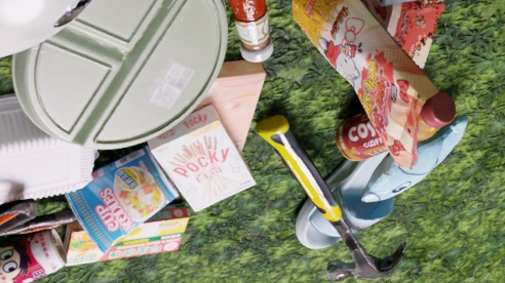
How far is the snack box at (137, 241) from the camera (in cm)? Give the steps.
Opposite edges: (64, 248), (187, 225)
Physical size parallel to the image plane ≈ 16.3 cm
Size in pixels = sqrt((187 - 64)^2 + (248 - 225)^2) = 125 px
Focal length ≈ 940 px
Distance from the camera = focal length * physical size / size in pixels = 940 * 16.3 / 125 = 122.6 cm
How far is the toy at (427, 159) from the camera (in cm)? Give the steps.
Opposite edges: (364, 193), (463, 136)
Physical size parallel to the image plane ≈ 14.4 cm
Size in pixels = sqrt((463 - 364)^2 + (193 - 136)^2) = 114 px
Distance from the camera = focal length * physical size / size in pixels = 940 * 14.4 / 114 = 118.7 cm
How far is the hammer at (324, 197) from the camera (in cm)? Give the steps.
Opposite edges: (255, 126), (393, 272)
Physical size parallel to the image plane ≈ 26.1 cm
Size in pixels = sqrt((393 - 255)^2 + (272 - 126)^2) = 201 px
Distance from the camera = focal length * physical size / size in pixels = 940 * 26.1 / 201 = 122.1 cm
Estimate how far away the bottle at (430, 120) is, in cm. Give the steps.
Opposite edges: (337, 144), (455, 106)
Physical size parallel to the image plane ≈ 14.9 cm
Size in pixels = sqrt((455 - 337)^2 + (144 - 106)^2) = 124 px
Distance from the camera = focal length * physical size / size in pixels = 940 * 14.9 / 124 = 113.0 cm
